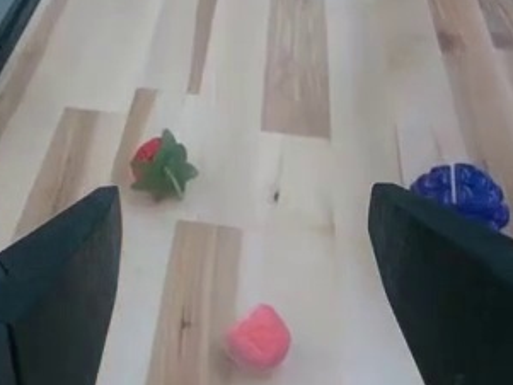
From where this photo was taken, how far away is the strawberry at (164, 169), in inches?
12.2 inches
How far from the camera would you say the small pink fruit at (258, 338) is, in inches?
9.7 inches
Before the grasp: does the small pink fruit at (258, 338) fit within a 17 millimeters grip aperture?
no
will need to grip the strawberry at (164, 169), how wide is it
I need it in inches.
1.4 inches
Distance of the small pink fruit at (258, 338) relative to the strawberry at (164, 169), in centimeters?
10.4 centimeters
